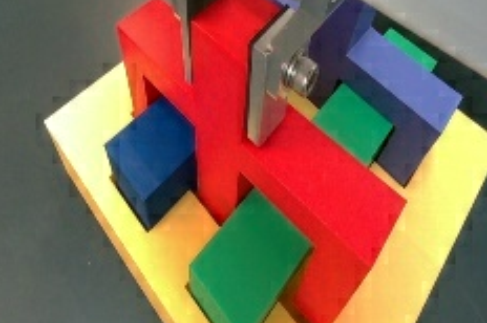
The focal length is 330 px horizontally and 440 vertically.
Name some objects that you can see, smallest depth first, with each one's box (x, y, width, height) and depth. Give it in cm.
blue block: [105, 99, 92, 132], 18.2 cm
purple block: [342, 27, 120, 158], 18.7 cm
green block: [313, 84, 80, 82], 20.2 cm
green block: [384, 27, 53, 44], 23.8 cm

